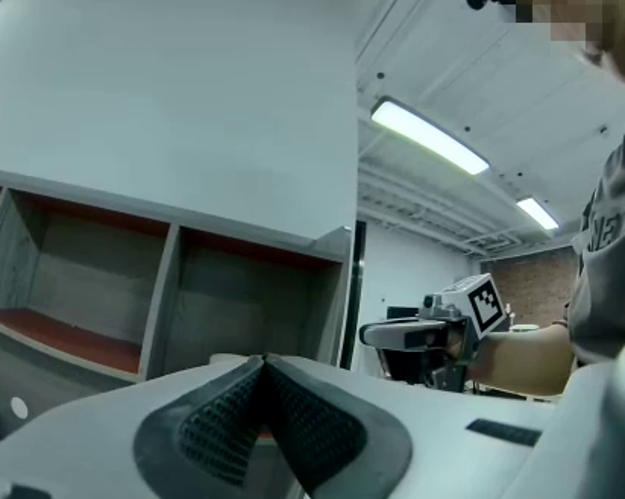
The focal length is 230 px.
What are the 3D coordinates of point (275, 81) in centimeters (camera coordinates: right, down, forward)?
(-8.1, -46.8, 54.3)

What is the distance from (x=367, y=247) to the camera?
13.113 feet

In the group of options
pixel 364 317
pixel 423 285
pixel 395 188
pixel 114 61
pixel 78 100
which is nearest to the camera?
pixel 78 100

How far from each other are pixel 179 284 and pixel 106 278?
144mm

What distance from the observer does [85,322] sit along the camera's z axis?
27.6 centimetres

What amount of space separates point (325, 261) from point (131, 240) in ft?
1.159

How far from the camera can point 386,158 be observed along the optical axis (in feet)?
8.554

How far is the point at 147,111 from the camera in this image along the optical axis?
1.281ft

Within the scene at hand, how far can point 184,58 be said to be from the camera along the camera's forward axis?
1.474 ft

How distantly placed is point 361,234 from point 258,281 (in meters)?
3.734

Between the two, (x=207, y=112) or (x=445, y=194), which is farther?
(x=445, y=194)

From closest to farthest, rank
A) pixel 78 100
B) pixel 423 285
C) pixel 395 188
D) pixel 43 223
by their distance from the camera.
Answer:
1. pixel 43 223
2. pixel 78 100
3. pixel 395 188
4. pixel 423 285

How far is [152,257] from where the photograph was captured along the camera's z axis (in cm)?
35.0

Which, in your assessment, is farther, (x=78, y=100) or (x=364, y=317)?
(x=364, y=317)

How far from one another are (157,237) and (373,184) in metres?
2.809

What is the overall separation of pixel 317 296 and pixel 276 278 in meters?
0.086

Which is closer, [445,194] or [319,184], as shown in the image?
[319,184]

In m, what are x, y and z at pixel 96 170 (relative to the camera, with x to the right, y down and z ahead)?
(-0.441, -0.169, 0.325)

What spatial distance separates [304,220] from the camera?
0.493 meters

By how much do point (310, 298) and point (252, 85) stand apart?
55.2 centimetres

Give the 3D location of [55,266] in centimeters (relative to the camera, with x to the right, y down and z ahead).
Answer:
(-47.4, 3.7, 26.0)

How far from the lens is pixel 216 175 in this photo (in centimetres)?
43.2

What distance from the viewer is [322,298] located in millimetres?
393
